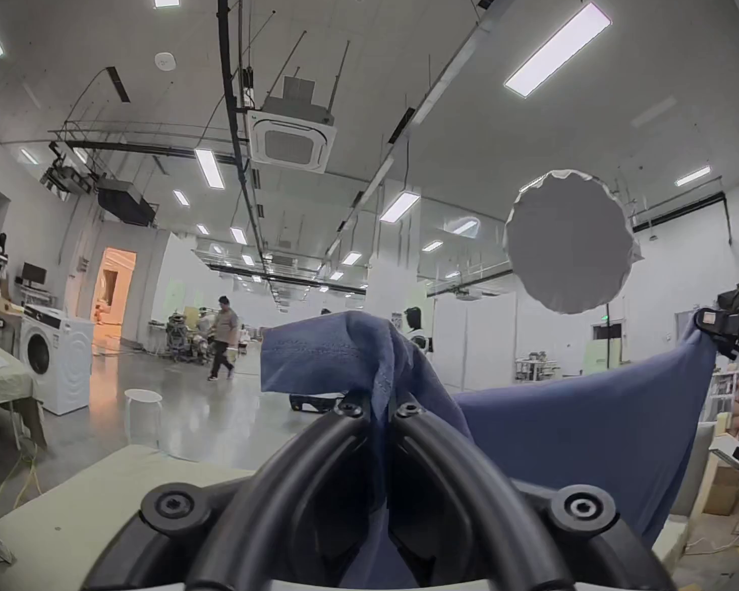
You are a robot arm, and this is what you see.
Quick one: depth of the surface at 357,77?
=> 156.1 inches.
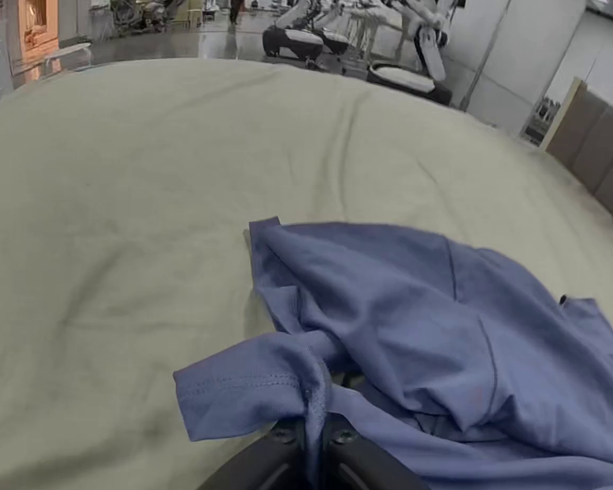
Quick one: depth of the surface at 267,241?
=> 8.1 inches.
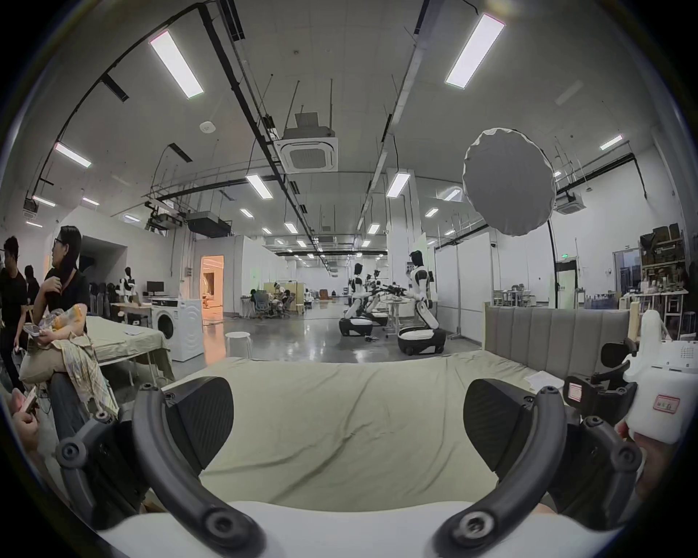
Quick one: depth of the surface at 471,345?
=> 115.8 inches.
